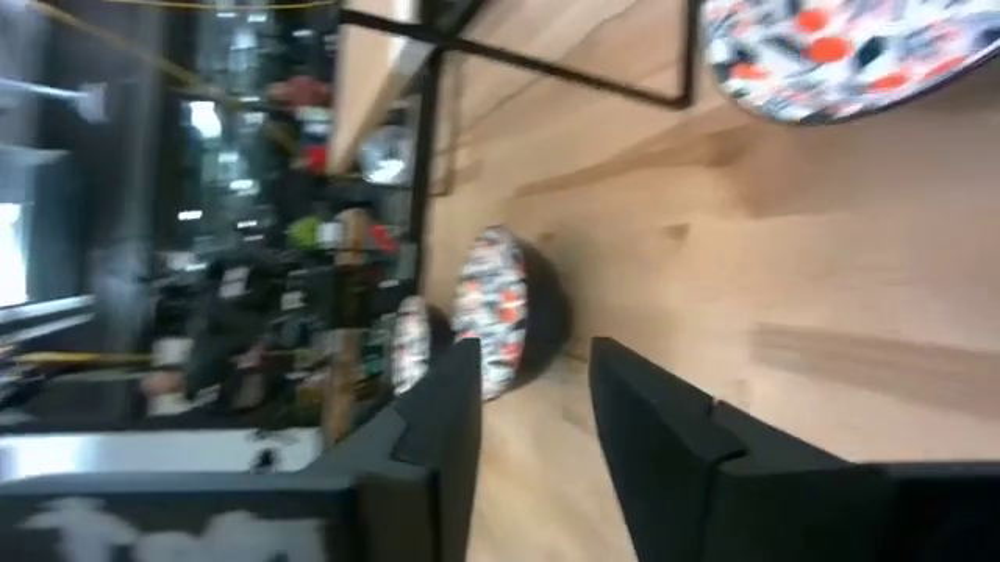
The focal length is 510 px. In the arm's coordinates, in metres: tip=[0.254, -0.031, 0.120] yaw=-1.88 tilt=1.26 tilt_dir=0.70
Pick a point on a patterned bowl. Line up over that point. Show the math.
Patterned bowl: at (817, 61)
Spot straight below the gripper: (936, 367)
Error right in the image ≈ -0.008 m
Error up in the image ≈ 0.104 m
Image right, in the arm's axes = (cos(yaw), sin(yaw)) = (cos(-1.88), sin(-1.88)) = (-0.304, -0.953)
Image up, in the arm's axes = (-sin(yaw), cos(yaw)) = (0.953, -0.304)
Move = error right × image right + error up × image up = -0.008 × (-0.304, -0.953) + 0.104 × (0.953, -0.304) = (0.102, -0.024) m
Goal = tip + move = (0.254, -0.031) + (0.102, -0.024) = (0.356, -0.055) m
Length of the move = √(0.102² + (-0.024)²) = 0.105 m
Lined up before the move (within 0.02 m)? 0.105 ≥ 0.02, so no
